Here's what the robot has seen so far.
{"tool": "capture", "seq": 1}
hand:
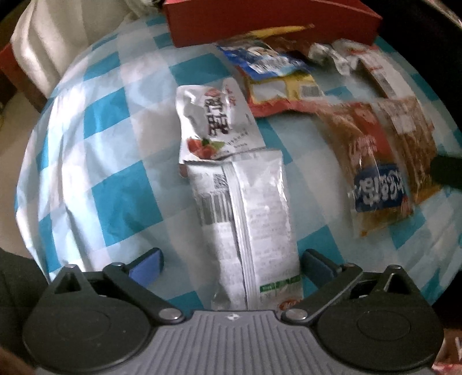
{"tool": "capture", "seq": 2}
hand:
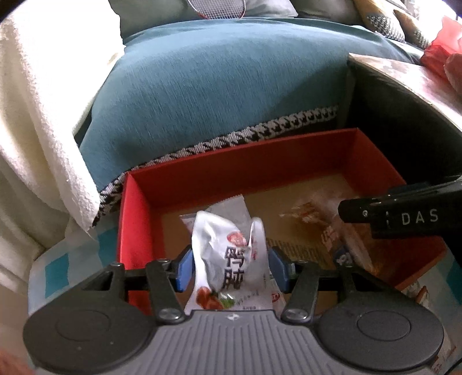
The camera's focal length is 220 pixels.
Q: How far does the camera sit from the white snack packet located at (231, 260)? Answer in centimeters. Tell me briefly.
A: Close to 13.9 centimetres.
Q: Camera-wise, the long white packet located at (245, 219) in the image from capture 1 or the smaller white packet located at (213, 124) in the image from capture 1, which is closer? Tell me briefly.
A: Should be the long white packet.
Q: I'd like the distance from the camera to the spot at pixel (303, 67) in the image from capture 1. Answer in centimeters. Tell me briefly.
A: Roughly 16.6 centimetres from the viewpoint.
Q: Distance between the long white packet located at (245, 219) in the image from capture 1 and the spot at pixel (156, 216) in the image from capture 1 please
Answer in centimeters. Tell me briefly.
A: Somewhere around 6.8 centimetres.
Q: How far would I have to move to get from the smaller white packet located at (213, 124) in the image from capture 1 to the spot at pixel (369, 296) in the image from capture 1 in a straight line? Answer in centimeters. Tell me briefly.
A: The distance is about 15.0 centimetres.
